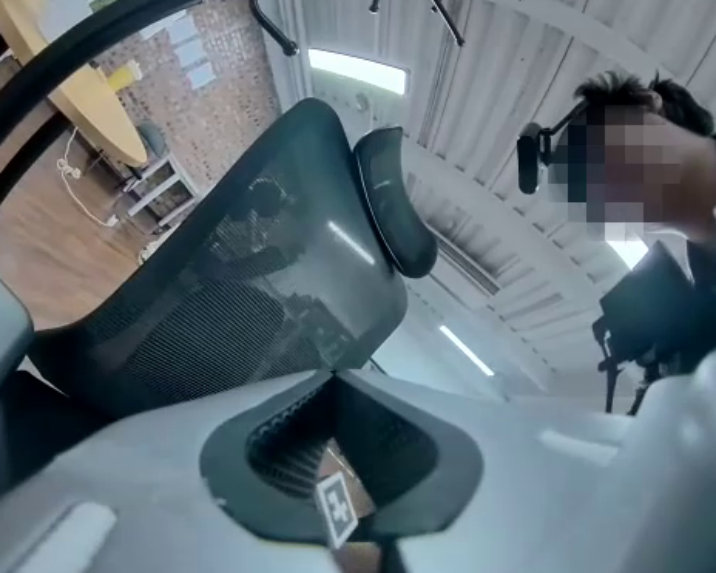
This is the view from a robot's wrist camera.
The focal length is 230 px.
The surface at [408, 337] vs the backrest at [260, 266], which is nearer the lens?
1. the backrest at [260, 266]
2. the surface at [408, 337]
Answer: 1.
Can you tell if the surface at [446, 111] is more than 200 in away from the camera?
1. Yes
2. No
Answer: 2.
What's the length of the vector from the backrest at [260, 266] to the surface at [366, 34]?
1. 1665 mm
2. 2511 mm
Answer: 2.
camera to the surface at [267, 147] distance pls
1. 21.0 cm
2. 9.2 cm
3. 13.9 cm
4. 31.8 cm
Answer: 1.
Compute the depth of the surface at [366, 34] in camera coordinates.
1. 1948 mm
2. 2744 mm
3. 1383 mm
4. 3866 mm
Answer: 3.
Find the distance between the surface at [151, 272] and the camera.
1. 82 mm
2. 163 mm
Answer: 2.
